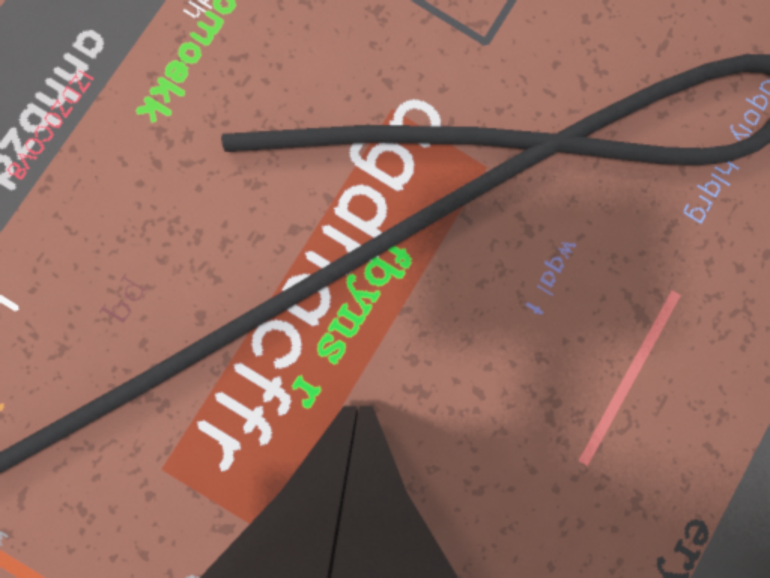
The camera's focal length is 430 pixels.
> Describe the move, relative to the hand, that would put the fingertips at point (748, 5). Answer in a sentence.
The gripper-frame move from the fingertips to point (748, 5) is 5.0 inches to the right, 4.9 inches up and 2.1 inches forward.
> Would the gripper still be short of point (709, 258) after advancing 0.4 inches in the direction it points? Write 1 for yes and 0 for no.
1
> By how much, and which way, is point (709, 258) off to the side of the gripper? Answer in a sentence.
In the left-right direction, point (709, 258) is displaced from the claw by 4.3 inches to the right.
> Lateral offset direction of point (515, 405) relative to the TCP: left or right? Answer in a sentence.
With respect to the fingers, point (515, 405) is located on the right.
> In camera terms, does the TCP go up or down to point at point (709, 258)? Answer in a sentence.
In the gripper's camera frame, the direction toward point (709, 258) is up.
